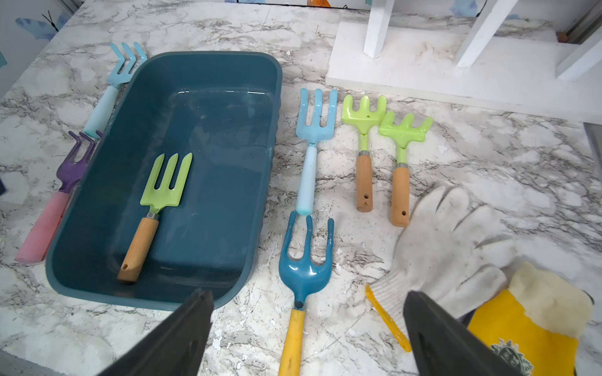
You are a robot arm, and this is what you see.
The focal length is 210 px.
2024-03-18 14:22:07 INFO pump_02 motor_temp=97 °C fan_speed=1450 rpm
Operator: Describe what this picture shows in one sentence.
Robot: Several colourful garden hand forks and some gloves lie on a marble-patterned surface, with one of the forks inside a dark teal bin.
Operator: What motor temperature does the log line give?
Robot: 97 °C
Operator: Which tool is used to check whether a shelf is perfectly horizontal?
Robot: A spirit level
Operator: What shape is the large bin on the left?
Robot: It is a rectangle with rounded corners.
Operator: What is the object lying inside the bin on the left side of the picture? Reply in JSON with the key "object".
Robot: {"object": "green hand fork with a wooden handle"}
